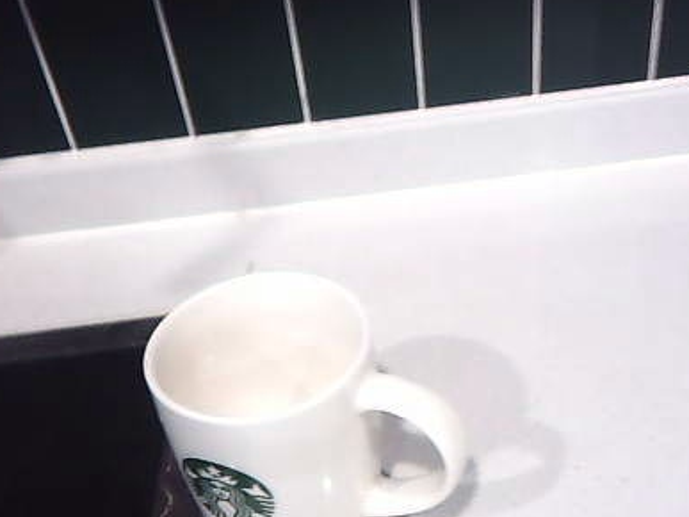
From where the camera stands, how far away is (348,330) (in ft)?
1.091

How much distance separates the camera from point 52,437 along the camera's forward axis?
0.486 metres

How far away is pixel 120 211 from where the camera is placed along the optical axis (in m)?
0.562

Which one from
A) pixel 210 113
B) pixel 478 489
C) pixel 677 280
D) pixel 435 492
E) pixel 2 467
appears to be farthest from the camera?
pixel 210 113

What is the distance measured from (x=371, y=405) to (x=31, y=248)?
1.141 ft

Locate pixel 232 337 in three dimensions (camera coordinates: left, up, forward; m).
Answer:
(0.047, -0.033, 0.343)

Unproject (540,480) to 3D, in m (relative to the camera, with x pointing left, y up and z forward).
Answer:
(-0.087, -0.098, 0.353)

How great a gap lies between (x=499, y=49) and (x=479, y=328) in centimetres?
19.7

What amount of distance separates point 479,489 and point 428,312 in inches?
4.96

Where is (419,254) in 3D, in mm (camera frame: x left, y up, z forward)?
(-47, 3, 503)

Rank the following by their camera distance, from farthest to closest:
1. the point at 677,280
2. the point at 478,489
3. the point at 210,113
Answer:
the point at 210,113 → the point at 677,280 → the point at 478,489

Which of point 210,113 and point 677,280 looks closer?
point 677,280

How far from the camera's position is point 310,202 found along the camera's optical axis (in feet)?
1.852

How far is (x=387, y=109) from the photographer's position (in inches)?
21.48

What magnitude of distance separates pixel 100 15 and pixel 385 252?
0.735ft

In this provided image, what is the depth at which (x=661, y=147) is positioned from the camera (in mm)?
552

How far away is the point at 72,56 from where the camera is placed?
514 millimetres

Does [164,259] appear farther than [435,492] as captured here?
Yes

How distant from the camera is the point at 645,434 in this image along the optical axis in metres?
0.366

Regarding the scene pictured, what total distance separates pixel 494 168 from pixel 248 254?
0.178 m

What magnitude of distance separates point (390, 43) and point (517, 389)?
0.243 meters

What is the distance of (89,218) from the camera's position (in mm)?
564
